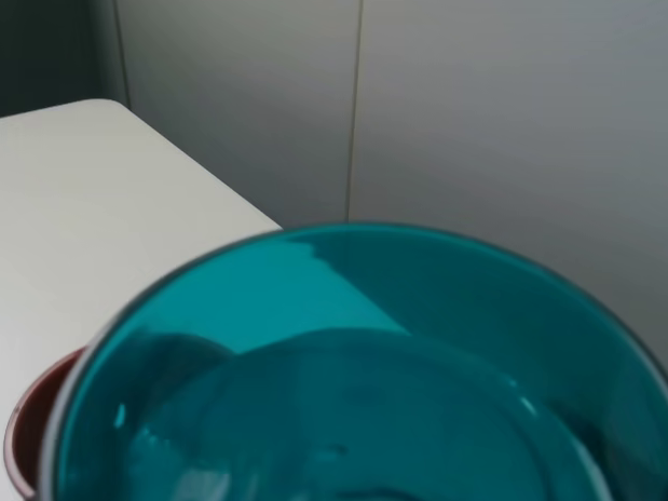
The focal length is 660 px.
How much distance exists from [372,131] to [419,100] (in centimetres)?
5.6

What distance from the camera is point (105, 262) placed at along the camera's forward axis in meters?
0.416

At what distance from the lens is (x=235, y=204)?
0.471m

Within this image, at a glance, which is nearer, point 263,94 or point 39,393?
point 39,393

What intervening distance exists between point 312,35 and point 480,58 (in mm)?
157

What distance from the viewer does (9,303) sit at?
0.386 m

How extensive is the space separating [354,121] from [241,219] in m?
0.130

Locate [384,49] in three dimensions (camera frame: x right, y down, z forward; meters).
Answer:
(0.036, -0.143, 0.469)

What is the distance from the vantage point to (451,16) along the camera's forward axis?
419mm

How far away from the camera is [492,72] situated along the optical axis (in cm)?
41.3

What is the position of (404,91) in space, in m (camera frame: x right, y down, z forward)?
(0.050, -0.114, 0.471)

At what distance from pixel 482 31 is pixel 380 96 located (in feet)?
0.338

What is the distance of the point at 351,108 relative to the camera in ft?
1.694

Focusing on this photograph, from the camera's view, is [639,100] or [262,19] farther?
[262,19]

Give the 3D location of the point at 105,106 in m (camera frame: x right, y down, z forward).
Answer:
(-0.202, -0.127, 0.586)

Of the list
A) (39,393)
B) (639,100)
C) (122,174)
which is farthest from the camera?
(122,174)

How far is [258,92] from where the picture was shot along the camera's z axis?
0.600 m

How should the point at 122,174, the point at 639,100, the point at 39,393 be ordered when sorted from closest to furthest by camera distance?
the point at 39,393
the point at 639,100
the point at 122,174

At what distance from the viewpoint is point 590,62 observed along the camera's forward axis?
0.366m

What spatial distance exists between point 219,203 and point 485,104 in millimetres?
195

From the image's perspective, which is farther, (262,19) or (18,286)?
(262,19)

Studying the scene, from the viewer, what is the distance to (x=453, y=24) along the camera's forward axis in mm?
420

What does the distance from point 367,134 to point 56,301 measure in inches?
10.16
